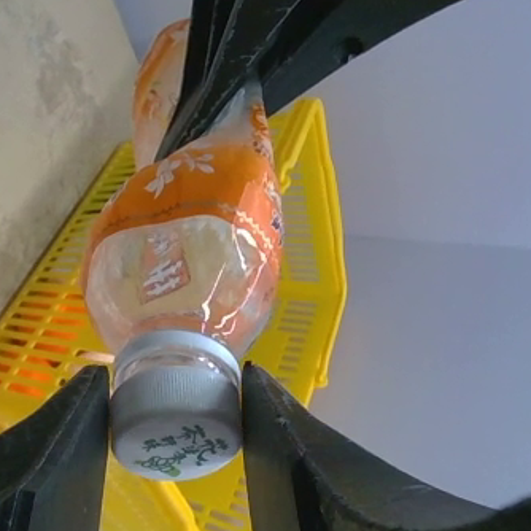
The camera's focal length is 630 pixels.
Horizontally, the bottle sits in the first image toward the left.
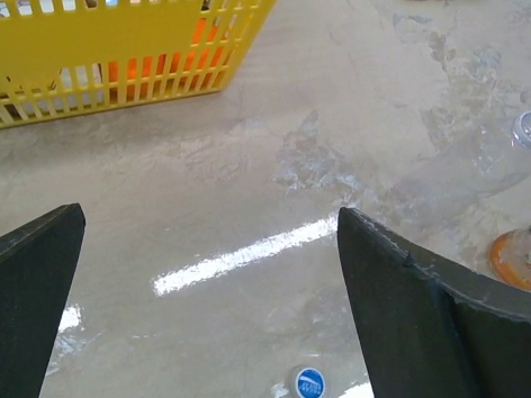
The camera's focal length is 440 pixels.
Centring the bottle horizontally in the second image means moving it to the left.
